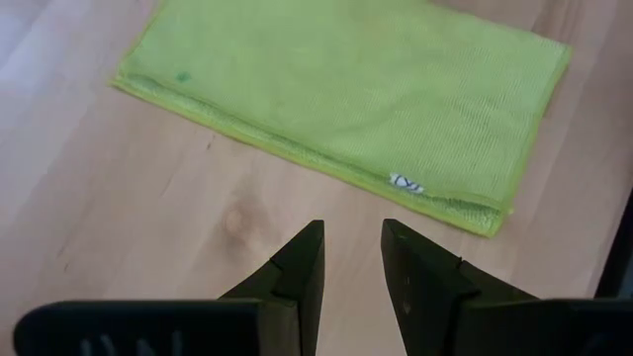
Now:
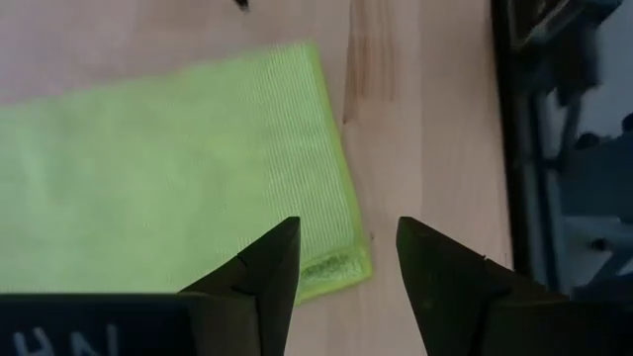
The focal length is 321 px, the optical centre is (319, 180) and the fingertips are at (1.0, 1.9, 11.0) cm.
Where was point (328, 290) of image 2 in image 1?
[454, 223]
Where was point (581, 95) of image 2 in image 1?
out of view
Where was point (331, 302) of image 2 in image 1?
[449, 232]
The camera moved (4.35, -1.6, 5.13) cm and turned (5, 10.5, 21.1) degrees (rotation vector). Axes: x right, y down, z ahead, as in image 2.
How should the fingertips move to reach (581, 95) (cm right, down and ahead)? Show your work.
Same point in image 1: out of view, so can't triangulate
Depth by eye ≈ 17.0 cm
Right of the camera ≈ 14.1 cm
Down from the camera ≈ -4.6 cm
Offset = (right, down, depth) - fingertips = (14.1, -4.6, 17.0) - (1.0, 1.9, 11.0) = (13.1, -6.5, 6.0) cm
Would the fingertips close on that exact spot? no
